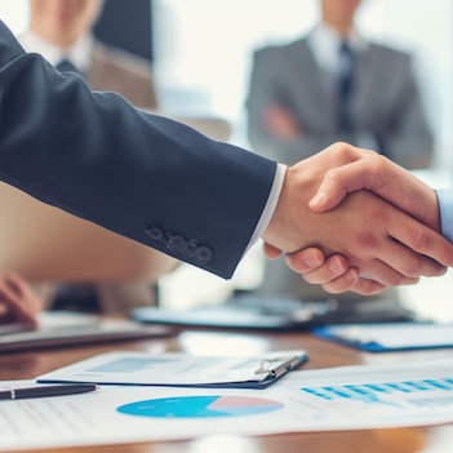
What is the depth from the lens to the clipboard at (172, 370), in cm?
95.4
